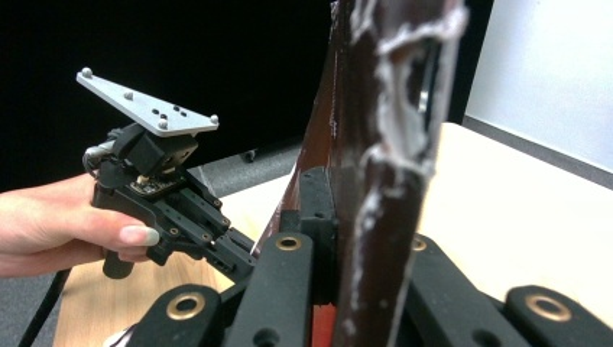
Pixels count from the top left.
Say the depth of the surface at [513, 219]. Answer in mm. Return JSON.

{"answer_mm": 349}

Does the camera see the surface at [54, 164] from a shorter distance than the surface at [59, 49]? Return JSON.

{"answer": false}

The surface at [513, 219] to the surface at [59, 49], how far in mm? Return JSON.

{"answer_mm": 1224}

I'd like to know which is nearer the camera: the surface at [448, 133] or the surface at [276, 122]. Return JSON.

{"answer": "surface at [448, 133]"}

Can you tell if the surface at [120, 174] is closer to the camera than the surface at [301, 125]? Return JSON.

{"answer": true}

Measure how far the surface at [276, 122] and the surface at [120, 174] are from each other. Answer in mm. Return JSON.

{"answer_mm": 1293}

